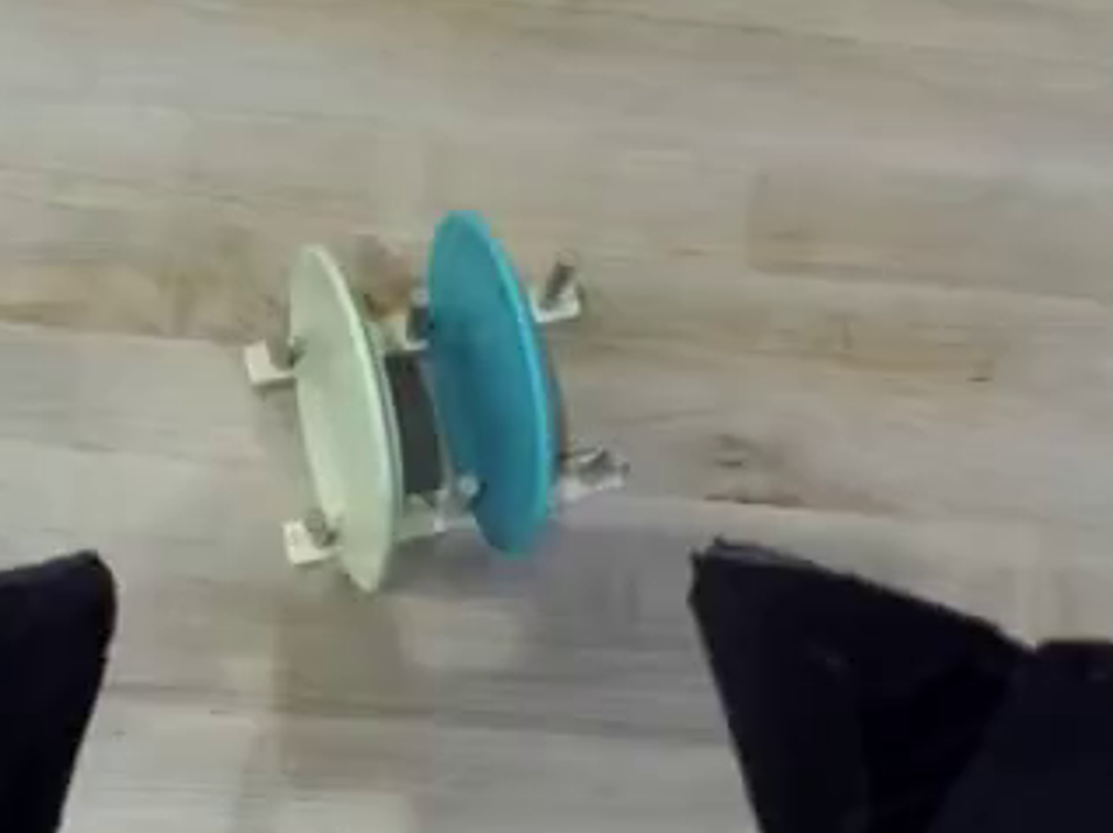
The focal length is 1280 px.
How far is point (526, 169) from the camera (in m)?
0.50
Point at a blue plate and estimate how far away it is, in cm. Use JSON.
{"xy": [484, 362], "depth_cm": 41.5}
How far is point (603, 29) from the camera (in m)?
0.51
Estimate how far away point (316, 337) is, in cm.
42.4
